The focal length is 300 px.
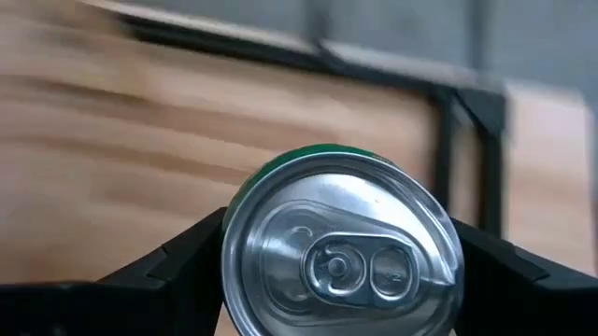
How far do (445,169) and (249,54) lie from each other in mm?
251

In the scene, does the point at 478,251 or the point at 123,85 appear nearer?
the point at 478,251

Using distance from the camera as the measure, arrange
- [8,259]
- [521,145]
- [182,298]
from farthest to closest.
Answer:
[521,145], [8,259], [182,298]

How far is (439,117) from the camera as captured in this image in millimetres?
346

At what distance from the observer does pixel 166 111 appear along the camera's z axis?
12.88 inches

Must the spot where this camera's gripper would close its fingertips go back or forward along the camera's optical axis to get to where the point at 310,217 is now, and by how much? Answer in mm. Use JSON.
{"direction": "back", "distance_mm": 34}

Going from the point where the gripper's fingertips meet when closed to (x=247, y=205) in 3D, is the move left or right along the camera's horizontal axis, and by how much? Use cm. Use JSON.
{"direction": "left", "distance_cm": 2.5}

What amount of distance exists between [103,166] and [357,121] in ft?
0.898

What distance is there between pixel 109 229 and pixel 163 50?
0.665 feet

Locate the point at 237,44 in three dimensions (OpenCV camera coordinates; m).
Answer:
(-0.076, -0.138, 0.339)

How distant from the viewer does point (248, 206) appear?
0.076m

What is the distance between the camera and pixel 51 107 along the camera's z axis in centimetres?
32.2

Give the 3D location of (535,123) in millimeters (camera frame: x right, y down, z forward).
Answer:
(268, -51, 349)

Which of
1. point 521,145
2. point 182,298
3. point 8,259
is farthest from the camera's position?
point 521,145

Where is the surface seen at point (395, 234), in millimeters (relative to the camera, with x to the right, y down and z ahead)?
(23, 17, 75)

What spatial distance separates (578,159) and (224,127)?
1.326ft

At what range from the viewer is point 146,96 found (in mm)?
329

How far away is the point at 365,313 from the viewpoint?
0.071 meters

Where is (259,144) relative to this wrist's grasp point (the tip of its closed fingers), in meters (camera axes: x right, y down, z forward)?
(-0.060, -0.043, 0.218)

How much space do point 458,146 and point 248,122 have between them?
0.234 metres

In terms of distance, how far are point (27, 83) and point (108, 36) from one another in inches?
3.87

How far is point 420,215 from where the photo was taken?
0.255 ft

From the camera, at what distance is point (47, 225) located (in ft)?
0.963

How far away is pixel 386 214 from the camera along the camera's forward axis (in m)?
0.077

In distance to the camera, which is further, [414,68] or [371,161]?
[414,68]

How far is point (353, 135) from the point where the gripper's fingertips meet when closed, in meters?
0.237

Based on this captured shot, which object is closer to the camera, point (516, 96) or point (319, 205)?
point (319, 205)
